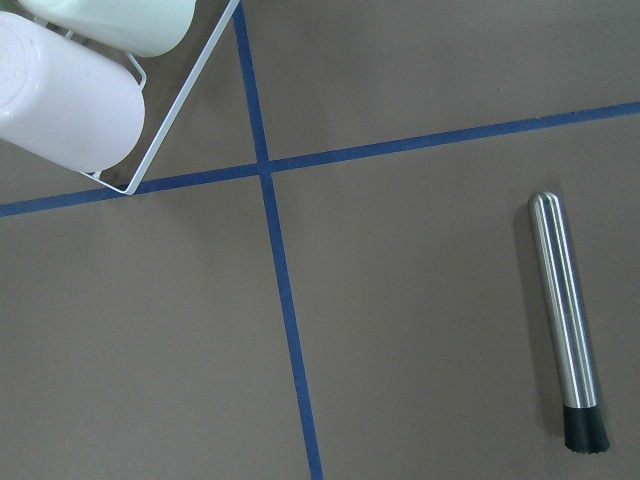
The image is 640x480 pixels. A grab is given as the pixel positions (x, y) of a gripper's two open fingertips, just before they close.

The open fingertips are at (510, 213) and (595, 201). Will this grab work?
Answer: No

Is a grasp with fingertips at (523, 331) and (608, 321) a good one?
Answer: Yes

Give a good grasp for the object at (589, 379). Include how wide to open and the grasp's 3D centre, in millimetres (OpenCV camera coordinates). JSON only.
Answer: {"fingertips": [[532, 318], [597, 343]], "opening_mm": 58, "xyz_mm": [202, 73, 383]}

